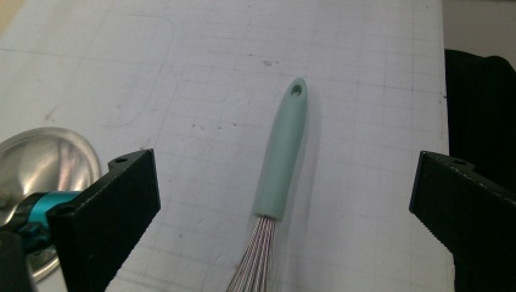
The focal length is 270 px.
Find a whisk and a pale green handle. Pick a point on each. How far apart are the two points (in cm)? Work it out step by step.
Whisk: pixel (251, 276), depth: about 19.0 cm
Pale green handle: pixel (285, 136), depth: about 20.8 cm
Offset across the image: about 10.5 cm
Depth offset = 20.8 - 19.0 = 1.8 cm
Total distance = sqrt(offset across the image^2 + depth offset^2) = sqrt(10.5^2 + 1.8^2) = 10.7 cm
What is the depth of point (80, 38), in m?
0.31
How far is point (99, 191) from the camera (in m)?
0.06
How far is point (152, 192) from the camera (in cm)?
8.8
